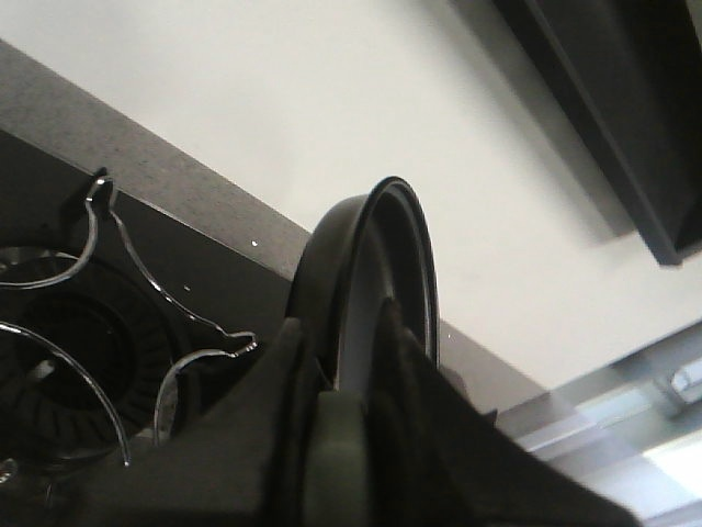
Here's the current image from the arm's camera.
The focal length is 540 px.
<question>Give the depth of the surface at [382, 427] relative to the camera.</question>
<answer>0.098 meters</answer>
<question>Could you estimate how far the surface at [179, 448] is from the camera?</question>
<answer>0.067 meters</answer>
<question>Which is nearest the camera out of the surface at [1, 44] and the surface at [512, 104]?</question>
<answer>The surface at [1, 44]</answer>
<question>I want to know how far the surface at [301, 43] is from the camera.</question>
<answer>0.463 meters</answer>
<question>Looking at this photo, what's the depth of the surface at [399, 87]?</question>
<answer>0.513 meters</answer>
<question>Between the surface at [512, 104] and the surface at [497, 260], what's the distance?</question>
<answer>0.271 meters</answer>
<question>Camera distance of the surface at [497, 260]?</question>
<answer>0.760 meters</answer>
